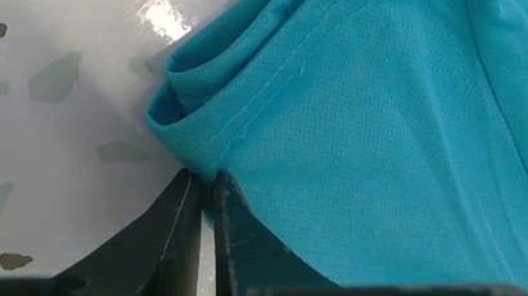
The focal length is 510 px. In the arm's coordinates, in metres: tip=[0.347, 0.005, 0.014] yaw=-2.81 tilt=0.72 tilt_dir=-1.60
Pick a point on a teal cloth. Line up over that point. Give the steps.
Teal cloth: pixel (417, 102)
Going straight down, the gripper lands at: (205, 181)
Error right in the image ≈ 0.071 m
Error up in the image ≈ 0.021 m
Image right, in the arm's axes = (cos(yaw), sin(yaw)) = (cos(-2.81), sin(-2.81)) = (-0.946, -0.326)
Image up, in the arm's axes = (-sin(yaw), cos(yaw)) = (0.326, -0.946)
Move = error right × image right + error up × image up = 0.071 × (-0.946, -0.326) + 0.021 × (0.326, -0.946) = (-0.060, -0.043) m
Target = tip + move = (0.347, 0.005) + (-0.060, -0.043) = (0.287, -0.038) m
Length of the move = √((-0.060)² + (-0.043)²) = 0.074 m
Lined up before moving (within 0.02 m)? 0.074 ≥ 0.02, so no
